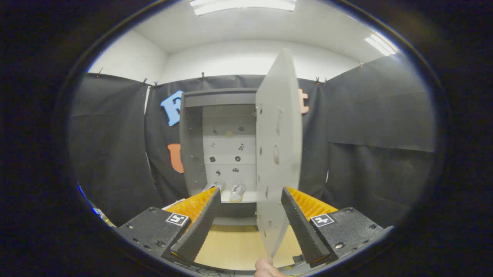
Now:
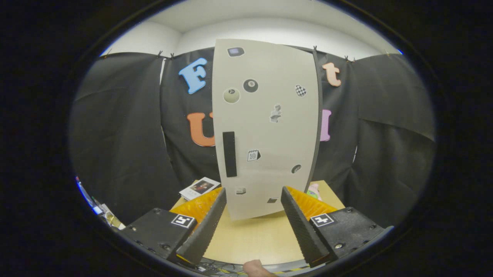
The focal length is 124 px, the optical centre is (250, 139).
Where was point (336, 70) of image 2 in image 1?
[305, 96]
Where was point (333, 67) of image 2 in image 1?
[302, 93]
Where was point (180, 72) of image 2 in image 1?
[162, 103]
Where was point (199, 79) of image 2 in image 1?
[177, 112]
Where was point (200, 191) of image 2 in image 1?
hidden
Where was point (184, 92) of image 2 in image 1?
[165, 123]
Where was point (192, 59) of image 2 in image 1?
[172, 90]
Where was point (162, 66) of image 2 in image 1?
[147, 94]
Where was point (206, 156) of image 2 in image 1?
[184, 181]
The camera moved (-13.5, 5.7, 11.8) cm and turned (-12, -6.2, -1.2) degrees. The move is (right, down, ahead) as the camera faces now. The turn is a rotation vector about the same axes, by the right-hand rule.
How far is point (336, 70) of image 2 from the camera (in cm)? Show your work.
Match in image 1: (305, 96)
Lens distortion: too large to triangulate
Depth ≈ 73.9 cm
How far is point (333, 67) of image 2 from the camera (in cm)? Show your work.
Match in image 1: (302, 93)
Lens distortion: too large to triangulate
Depth ≈ 73.5 cm
